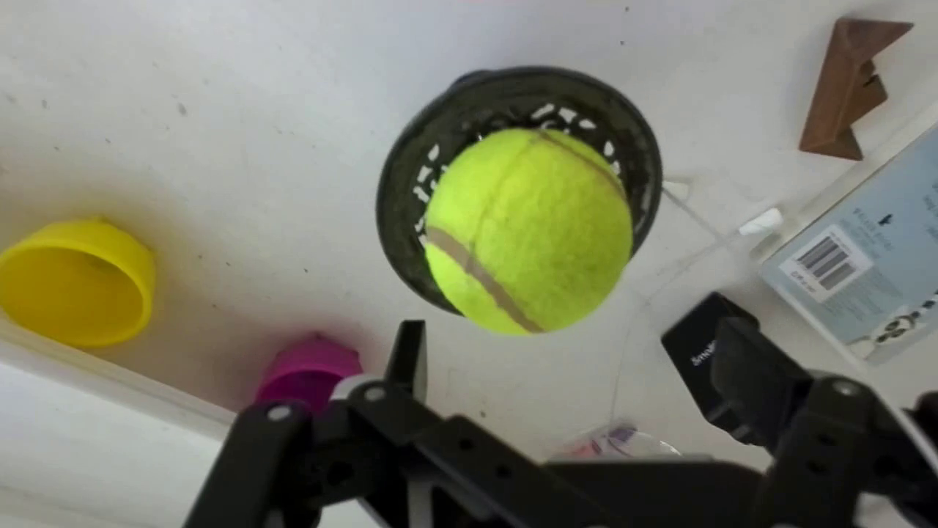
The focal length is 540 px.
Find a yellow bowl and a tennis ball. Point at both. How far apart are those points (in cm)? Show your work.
Yellow bowl: pixel (79, 268), depth ≈ 25.1 cm
Tennis ball: pixel (529, 218), depth ≈ 13.7 cm
Gap across the image ≈ 19.8 cm
Depth gap = 25.1 - 13.7 = 11.4 cm
Distance = √(gap across the image² + depth gap²) = √(19.8² + 11.4²) = 22.8 cm
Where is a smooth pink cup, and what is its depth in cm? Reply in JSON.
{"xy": [327, 367], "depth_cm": 28.3}
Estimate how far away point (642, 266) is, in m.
0.310
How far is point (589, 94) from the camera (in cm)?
15.4
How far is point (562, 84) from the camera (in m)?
0.152
